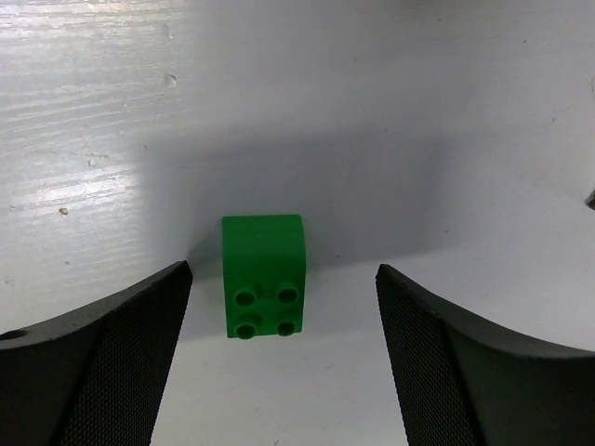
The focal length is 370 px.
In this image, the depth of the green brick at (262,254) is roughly 130 millimetres.
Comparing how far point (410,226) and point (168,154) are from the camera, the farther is point (410,226).
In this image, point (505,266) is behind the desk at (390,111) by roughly 46 millimetres.
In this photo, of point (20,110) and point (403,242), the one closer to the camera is point (20,110).
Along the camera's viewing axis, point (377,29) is 122 millimetres out.
